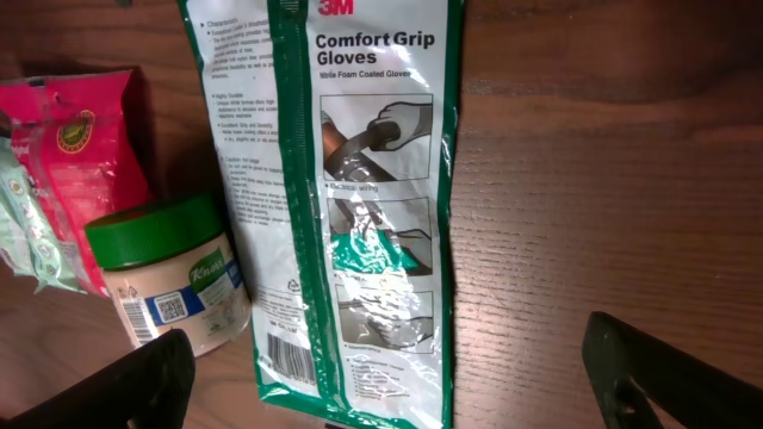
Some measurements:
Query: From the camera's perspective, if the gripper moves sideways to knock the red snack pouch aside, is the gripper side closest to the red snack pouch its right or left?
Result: left
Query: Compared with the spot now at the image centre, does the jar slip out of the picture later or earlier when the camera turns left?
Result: later
